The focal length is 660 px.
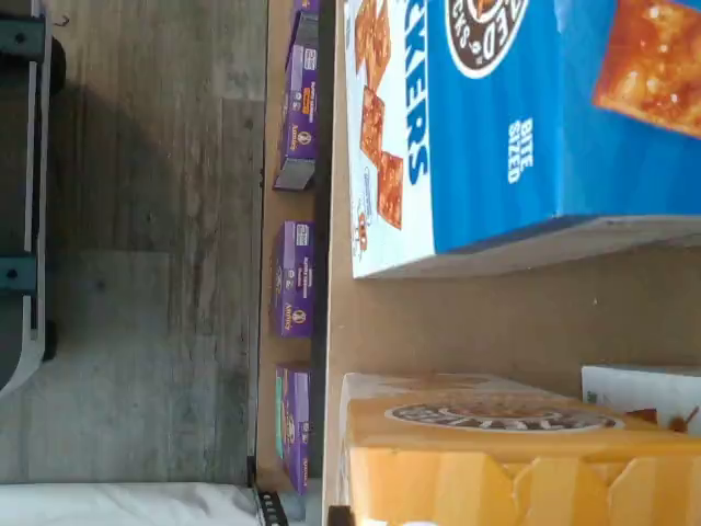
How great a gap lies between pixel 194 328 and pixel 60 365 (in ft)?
0.645

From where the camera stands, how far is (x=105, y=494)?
0.943 meters

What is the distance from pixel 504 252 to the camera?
0.208 m

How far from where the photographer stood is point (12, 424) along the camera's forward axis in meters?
0.963

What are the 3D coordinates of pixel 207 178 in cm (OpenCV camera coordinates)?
(-24.2, -15.4, 105.0)

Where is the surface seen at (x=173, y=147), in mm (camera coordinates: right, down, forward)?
(-293, -200, 1042)

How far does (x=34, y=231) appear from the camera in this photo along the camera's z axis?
27.97 inches

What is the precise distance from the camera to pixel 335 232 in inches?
13.31

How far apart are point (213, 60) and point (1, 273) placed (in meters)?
0.555

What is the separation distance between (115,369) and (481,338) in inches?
31.09

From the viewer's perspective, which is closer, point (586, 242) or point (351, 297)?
point (586, 242)

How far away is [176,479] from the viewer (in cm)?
100.4

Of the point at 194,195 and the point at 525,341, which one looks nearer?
the point at 525,341

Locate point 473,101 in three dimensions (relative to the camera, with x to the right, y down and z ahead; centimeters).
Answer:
(3.0, -4.5, 17.4)

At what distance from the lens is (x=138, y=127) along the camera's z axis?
1.033 meters

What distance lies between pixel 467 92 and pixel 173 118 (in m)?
0.945

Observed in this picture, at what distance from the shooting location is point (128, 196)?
3.352 ft

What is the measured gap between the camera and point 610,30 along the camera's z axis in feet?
0.424

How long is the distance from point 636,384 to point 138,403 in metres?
0.846

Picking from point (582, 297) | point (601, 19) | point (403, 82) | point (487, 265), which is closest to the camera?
point (601, 19)

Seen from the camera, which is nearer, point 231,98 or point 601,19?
point 601,19

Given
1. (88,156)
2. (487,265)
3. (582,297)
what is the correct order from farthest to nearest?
(88,156)
(582,297)
(487,265)

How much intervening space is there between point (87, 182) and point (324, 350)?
0.791 metres
